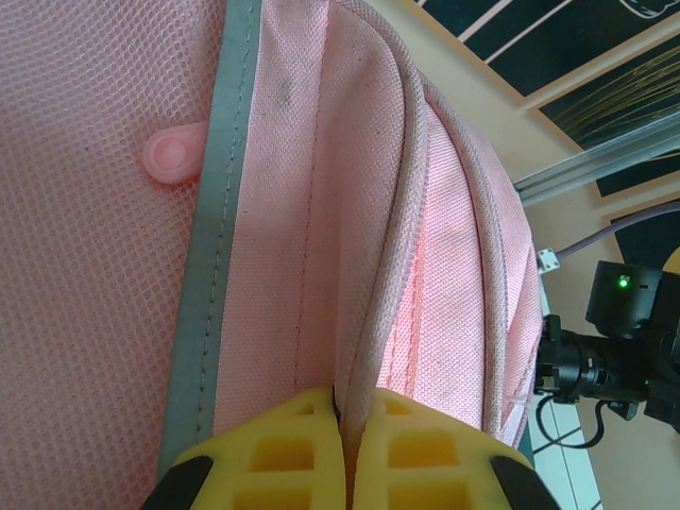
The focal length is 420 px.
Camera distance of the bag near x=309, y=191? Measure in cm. 11.5 cm
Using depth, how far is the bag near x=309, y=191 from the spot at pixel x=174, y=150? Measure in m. 0.039 m
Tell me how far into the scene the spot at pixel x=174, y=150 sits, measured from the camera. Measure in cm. 11.6 cm
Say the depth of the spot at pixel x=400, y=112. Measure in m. 0.100 m
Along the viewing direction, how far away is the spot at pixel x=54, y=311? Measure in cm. 10.7 cm
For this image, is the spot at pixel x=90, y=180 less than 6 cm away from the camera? No
